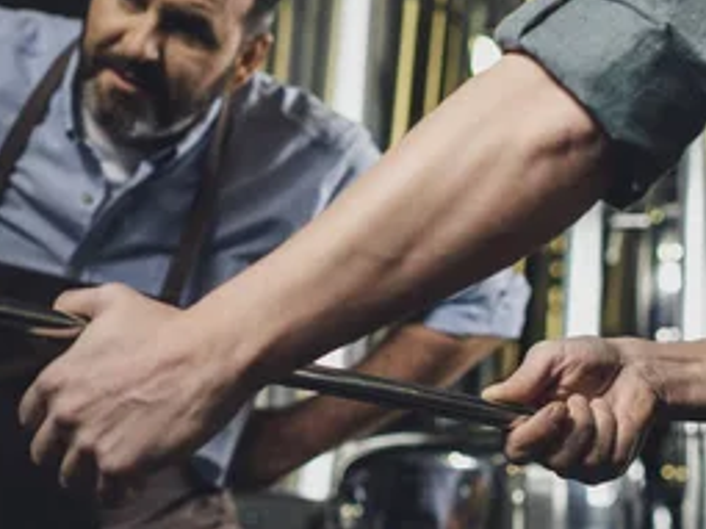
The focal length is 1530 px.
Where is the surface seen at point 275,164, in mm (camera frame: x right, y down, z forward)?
(-131, -168, 2586)

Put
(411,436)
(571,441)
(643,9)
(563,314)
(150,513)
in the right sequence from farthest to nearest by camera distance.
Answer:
(563,314)
(411,436)
(150,513)
(571,441)
(643,9)

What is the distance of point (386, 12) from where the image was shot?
383 cm

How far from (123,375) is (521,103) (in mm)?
340

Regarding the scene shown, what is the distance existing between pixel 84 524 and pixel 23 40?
88cm

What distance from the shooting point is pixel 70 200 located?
2.45m

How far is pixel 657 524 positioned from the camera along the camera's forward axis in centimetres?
376

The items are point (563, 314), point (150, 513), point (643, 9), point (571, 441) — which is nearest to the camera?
point (643, 9)

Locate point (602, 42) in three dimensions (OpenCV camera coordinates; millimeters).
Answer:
(173, -154, 1071)

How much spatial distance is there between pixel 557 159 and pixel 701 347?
2.17 feet

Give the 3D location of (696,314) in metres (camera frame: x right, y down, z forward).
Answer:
(0.85, 0.12, 3.85)

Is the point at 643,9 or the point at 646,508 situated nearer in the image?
the point at 643,9

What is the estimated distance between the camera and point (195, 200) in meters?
2.47

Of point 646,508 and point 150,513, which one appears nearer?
point 150,513

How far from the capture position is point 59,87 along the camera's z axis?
99.8 inches

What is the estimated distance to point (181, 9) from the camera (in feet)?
8.55

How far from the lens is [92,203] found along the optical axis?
2445 millimetres

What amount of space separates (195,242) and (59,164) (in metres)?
0.27

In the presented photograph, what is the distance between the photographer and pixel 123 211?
8.01 feet

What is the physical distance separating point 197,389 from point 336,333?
0.34 feet

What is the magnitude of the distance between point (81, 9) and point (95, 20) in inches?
42.3

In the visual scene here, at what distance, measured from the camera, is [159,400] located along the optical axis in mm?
1070
